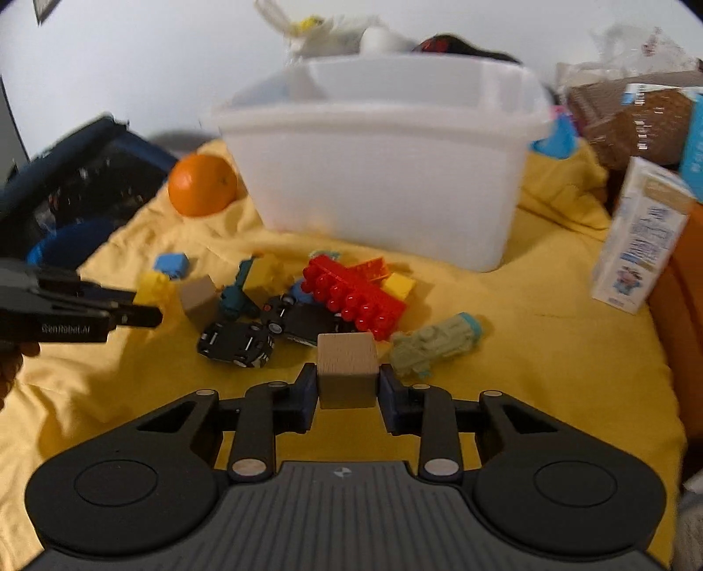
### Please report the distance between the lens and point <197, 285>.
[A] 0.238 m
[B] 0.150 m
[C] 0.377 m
A

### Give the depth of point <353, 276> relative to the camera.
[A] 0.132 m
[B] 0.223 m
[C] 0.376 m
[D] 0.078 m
B

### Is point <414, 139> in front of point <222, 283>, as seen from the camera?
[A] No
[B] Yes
B

